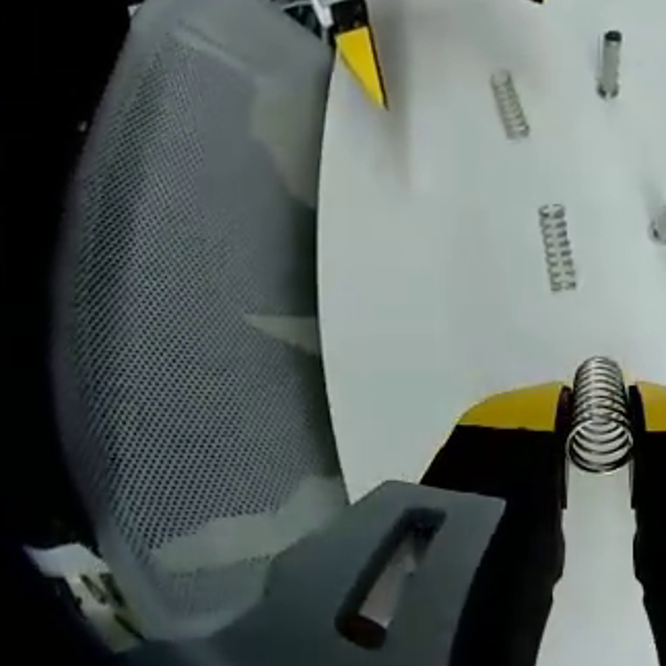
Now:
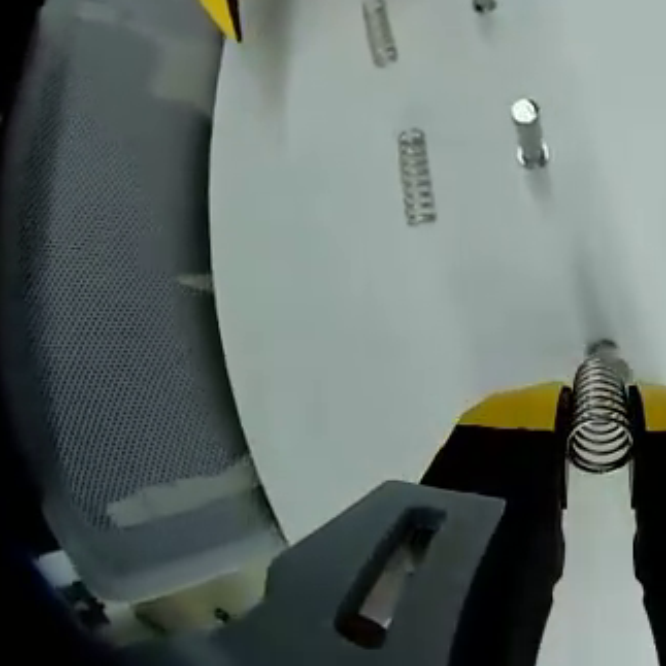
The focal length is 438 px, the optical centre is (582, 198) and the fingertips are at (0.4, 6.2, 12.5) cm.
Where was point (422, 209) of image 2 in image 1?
[565, 277]
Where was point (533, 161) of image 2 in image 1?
[665, 239]
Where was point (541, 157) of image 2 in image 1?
out of view
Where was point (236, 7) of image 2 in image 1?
[379, 68]
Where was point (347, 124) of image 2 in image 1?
[482, 191]
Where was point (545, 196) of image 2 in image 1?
out of view
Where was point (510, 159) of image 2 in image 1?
[641, 235]
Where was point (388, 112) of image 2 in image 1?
[525, 183]
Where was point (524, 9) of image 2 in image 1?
[640, 92]
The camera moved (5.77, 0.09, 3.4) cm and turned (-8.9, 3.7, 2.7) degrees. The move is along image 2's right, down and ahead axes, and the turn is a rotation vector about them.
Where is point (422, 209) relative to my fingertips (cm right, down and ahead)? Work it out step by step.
Match in image 1: (565, 277)
Lens distortion: small
Without the rotation = (565, 277) rotated by (8.9, -3.7, -2.7) degrees = (539, 210)
Disparity in x = 539 − 422 = 117 px
Pixels from centre = 539 − 582 = -43 px
Depth = (focal length × move right − pixels from centre × move ahead) / disparity = (438 × 5.77 − (-43) × 3.4) / 117 = (2527.26 − (-146.2)) / 117 = 2673.46 / 117 = 22.9 cm
Right of the camera ≈ -8.8 cm
Down from the camera ≈ 0.6 cm
Offset = (right, down, depth) − fingertips = (-8.8, 0.6, 22.9) − (0.4, 6.2, 12.5) = (-9.2, -5.6, 10.4) cm
Is that point where the fingertips would close? no
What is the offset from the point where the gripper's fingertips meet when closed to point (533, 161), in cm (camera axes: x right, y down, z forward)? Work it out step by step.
Match in image 1: (665, 239)
Lens distortion: small
Without the rotation = (665, 239) rotated by (8.9, -3.7, -2.7) degrees = (636, 167)
Disparity in x = 636 − 533 = 103 px
Pixels from centre = 636 − 582 = 54 px
Depth = (focal length × move right − pixels from centre × move ahead) / disparity = (438 × 5.77 − 54 × 3.4) / 103 = (2527.26 − 183.6) / 103 = 2343.66 / 103 = 22.8 cm
Right of the camera = (x − centre x) × depth / focal length = (533 − 582) × 22.8 / 438 = -2.6 cm
Down from the camera = (y − centre y) × depth / focal length = (161 − 198) × 22.8 / 438 = -1.9 cm
Offset = (right, down, depth) − fingertips = (-2.6, -1.9, 22.8) − (0.4, 6.2, 12.5) = (-3.0, -8.1, 10.3) cm
Is that point where the fingertips would close? no
